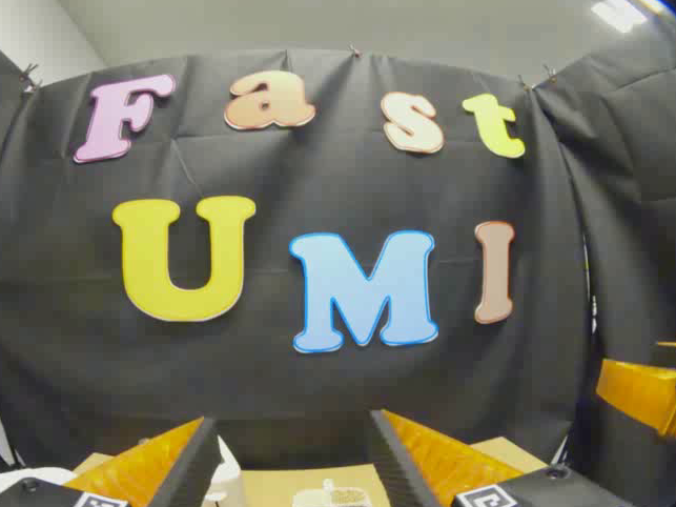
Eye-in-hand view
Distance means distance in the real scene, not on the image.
distance from the point at <371, 197> to the point at <374, 322> is roughly thirty-six centimetres
When the point at <138, 46> and the point at <518, 278> are compared by camera distance, the farther is the point at <138, 46>.
The range from the camera to the point at <327, 259> is eighty-one centimetres.
